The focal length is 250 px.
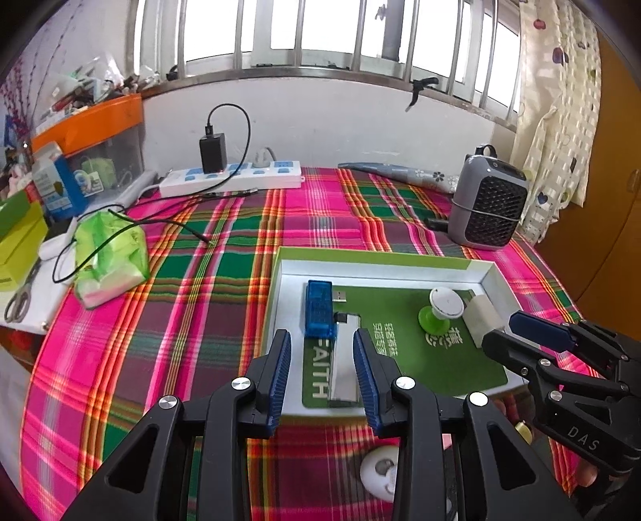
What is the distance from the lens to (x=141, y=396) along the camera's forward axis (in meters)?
0.138

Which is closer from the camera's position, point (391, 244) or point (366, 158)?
point (391, 244)

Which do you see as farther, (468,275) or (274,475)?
(468,275)

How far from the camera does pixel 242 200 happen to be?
35.8 centimetres

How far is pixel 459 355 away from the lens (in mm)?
187

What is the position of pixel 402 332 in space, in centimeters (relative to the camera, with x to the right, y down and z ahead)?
(7.3, 5.3, 20.3)

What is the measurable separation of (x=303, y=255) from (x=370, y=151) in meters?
0.487

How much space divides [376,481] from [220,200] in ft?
1.288

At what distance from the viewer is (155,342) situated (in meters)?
0.176

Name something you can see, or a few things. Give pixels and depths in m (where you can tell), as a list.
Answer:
- black charger (212, 152): 0.349 m
- cream patterned curtain (561, 120)

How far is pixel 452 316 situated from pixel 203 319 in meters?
0.212

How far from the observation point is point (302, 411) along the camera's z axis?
0.150 meters

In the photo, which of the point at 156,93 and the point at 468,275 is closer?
the point at 468,275

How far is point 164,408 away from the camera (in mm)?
58

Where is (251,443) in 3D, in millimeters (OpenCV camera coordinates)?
(-45, 113, 130)

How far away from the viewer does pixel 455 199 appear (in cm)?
28.3

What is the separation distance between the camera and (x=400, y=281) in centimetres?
24.8

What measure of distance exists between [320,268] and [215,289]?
0.104 metres
